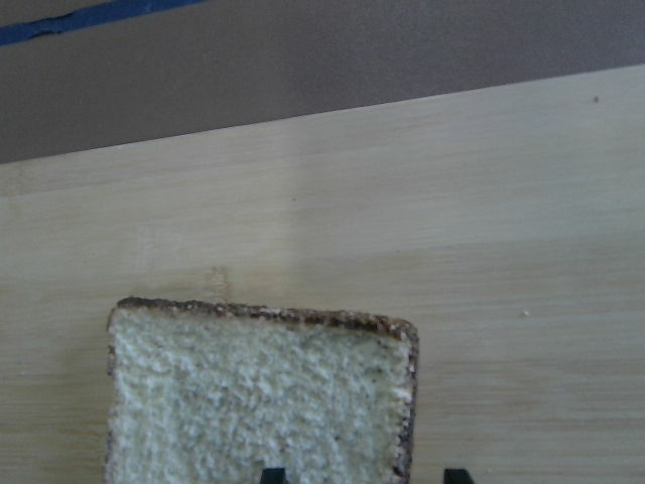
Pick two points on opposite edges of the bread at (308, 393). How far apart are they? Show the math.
Real span ≈ 10.5 cm
Opposite edges: (115, 390), (414, 396)
Span in the image = √((414 - 115)² + (396 - 390)²) = 299 px
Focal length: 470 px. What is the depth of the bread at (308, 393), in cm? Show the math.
Distance from the camera = focal length × real span / span in the image = 470 × 10.5 / 299 = 16.5 cm
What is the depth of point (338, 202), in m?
0.171
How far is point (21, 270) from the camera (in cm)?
19.9
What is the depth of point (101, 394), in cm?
18.3
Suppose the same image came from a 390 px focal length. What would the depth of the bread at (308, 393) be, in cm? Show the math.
Distance from the camera = focal length × real span / span in the image = 390 × 10.5 / 299 = 13.7 cm
